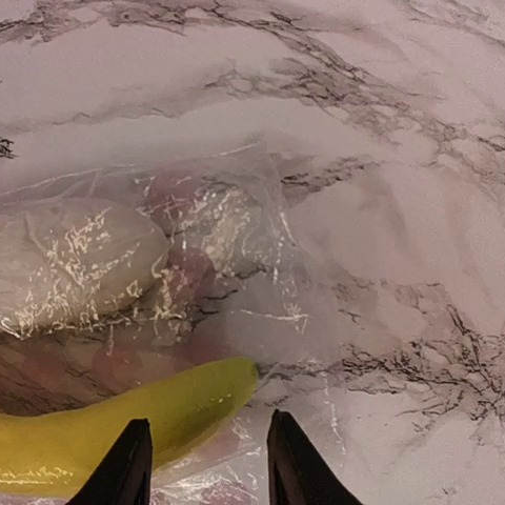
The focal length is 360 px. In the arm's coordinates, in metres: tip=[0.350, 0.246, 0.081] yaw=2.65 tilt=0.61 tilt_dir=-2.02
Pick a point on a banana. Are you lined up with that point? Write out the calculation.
Banana: pixel (46, 455)
Spot straight below the gripper: (210, 400)
Gap right in the image ≈ -0.059 m
Gap up in the image ≈ -0.020 m
Image right, in the arm's axes = (cos(yaw), sin(yaw)) = (cos(2.65), sin(2.65)) = (-0.882, 0.472)
Image up, in the arm's axes = (-sin(yaw), cos(yaw)) = (-0.472, -0.882)
Move = gap right × image right + gap up × image up = -0.059 × (-0.882, 0.472) + (-0.020) × (-0.472, -0.882) = (0.061, -0.010) m
Target = tip + move = (0.350, 0.246) + (0.061, -0.010) = (0.411, 0.236) m
Distance to move = √(0.061² + (-0.010)²) = 0.062 m
Lined up (within 0.02 m)? 0.062 ≥ 0.02, so no
